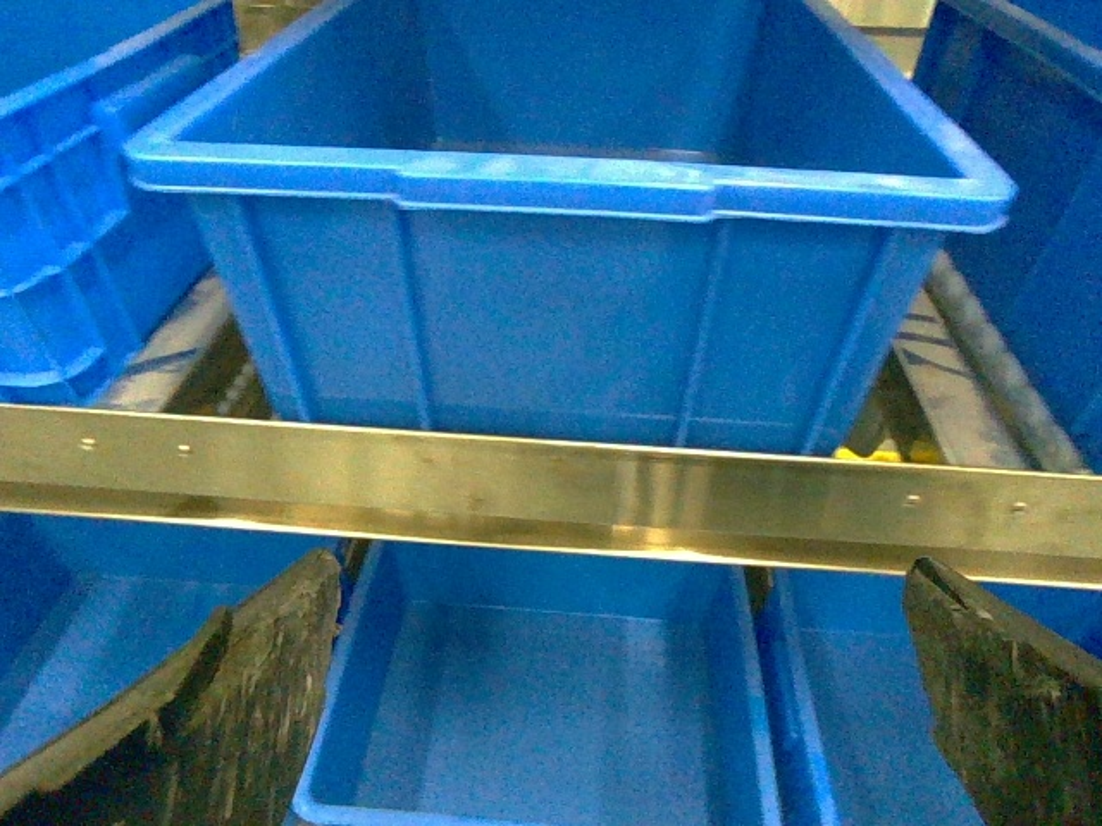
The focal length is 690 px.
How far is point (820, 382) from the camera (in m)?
0.322
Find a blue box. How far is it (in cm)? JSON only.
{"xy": [513, 687], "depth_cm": 81.7}
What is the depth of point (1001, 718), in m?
0.081
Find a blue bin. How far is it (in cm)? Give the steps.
Pixel: (557, 219)
Edge pixels: (204, 227), (992, 227)
Size in pixels = 992 − 204 = 788 px
True size ≈ 31.6 cm
Depth = focal length × true size ÷ size in pixels = 690 × 31.6 ÷ 788 = 27.7 cm
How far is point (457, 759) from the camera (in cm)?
74.5
